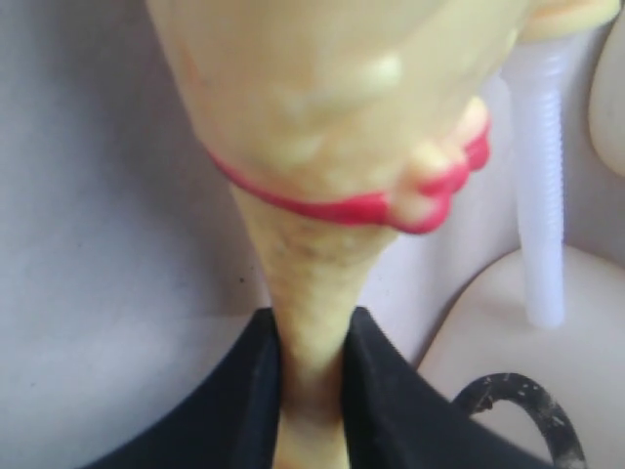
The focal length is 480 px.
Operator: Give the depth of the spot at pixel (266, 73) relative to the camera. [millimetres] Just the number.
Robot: 61
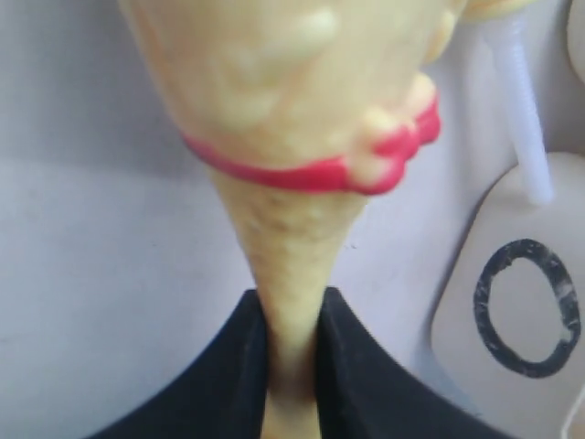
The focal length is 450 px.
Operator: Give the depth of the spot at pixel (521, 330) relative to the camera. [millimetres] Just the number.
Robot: 226
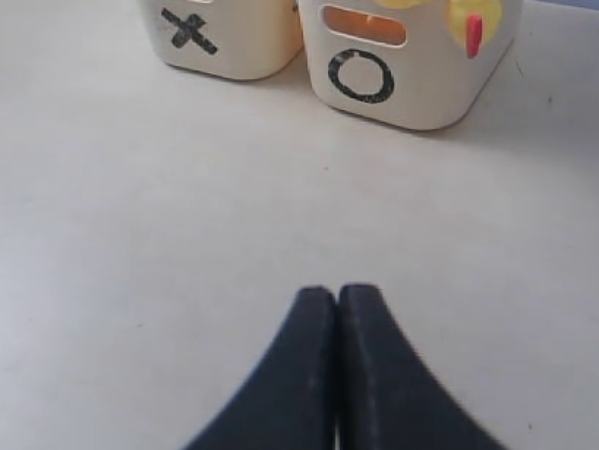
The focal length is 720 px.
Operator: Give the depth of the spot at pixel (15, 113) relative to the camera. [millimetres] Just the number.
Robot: 720
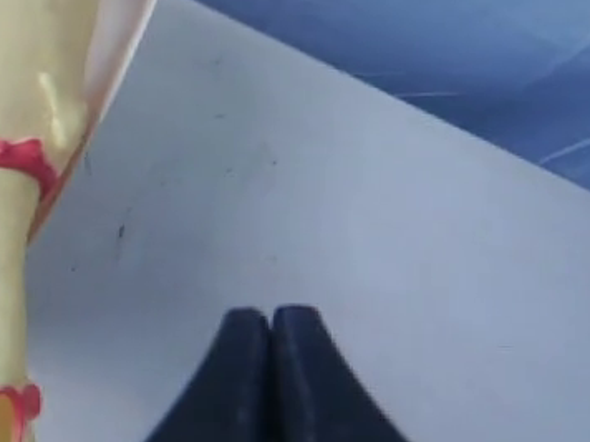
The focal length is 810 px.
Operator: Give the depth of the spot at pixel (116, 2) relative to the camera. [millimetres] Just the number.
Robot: 411
